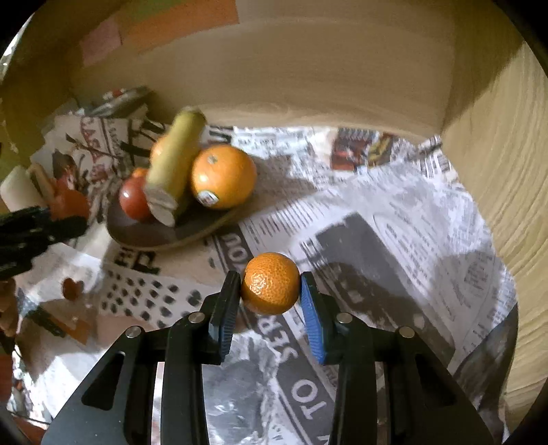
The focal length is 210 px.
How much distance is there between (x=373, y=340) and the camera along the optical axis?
0.213 ft

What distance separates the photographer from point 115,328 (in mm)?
134

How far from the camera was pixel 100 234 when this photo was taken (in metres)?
0.215

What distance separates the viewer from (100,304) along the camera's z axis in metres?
0.149

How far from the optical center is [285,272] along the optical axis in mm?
109

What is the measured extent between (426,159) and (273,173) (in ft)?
0.799

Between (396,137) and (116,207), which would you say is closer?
(116,207)

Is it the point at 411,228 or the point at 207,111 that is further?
the point at 207,111

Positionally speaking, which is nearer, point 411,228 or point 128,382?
point 128,382

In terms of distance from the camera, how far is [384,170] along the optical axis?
26.3 cm

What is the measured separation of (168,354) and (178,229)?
15.9 cm

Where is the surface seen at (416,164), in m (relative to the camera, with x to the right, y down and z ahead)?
(0.239, -0.101, 0.268)

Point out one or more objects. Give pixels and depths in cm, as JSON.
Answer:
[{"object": "newspaper", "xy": [377, 240], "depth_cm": 18.0}, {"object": "mandarin", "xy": [271, 283], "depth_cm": 10.6}]

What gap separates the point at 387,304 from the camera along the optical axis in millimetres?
140

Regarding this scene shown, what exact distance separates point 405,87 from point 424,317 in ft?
0.951

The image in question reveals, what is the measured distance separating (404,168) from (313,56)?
0.212 metres

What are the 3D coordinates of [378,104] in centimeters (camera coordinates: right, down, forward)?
(16.1, -17.8, 24.0)

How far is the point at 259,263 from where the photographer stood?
11.4 centimetres
